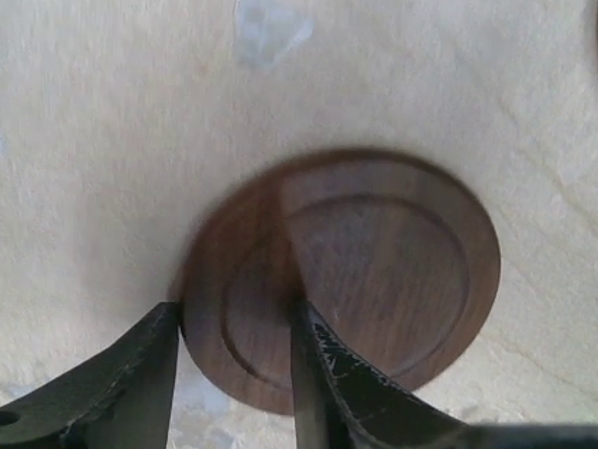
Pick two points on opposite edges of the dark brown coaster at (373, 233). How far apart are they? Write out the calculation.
Physical size: about 8.9 cm
Edge pixels: (184, 306), (497, 246)
Size in the image = sqrt((497 - 184)^2 + (306 - 246)^2) = 319 px
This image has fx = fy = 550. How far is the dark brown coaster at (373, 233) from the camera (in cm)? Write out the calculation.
Distance = focal length * physical size / size in the image = 550 * 8.9 / 319 = 15.3 cm
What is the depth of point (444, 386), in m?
0.183
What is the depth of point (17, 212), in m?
0.132
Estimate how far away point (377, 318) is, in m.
0.158
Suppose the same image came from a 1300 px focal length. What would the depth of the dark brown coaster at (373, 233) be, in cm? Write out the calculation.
Distance = focal length * physical size / size in the image = 1300 * 8.9 / 319 = 36.3 cm
